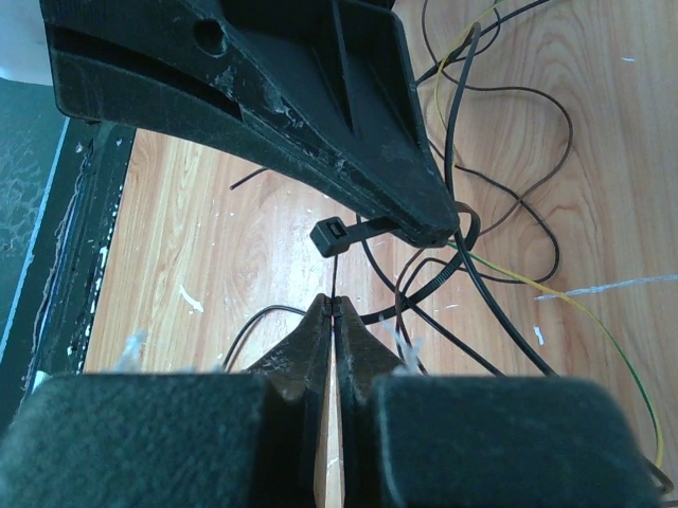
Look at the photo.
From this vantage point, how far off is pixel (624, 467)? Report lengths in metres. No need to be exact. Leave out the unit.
0.03

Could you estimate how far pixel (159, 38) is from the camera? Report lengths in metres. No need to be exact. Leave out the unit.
0.10

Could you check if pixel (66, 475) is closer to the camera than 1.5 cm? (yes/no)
no

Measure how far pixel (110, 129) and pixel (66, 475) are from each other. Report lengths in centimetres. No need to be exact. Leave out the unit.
49

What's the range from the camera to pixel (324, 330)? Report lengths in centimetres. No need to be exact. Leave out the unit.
11

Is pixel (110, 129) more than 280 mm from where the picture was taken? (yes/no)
yes

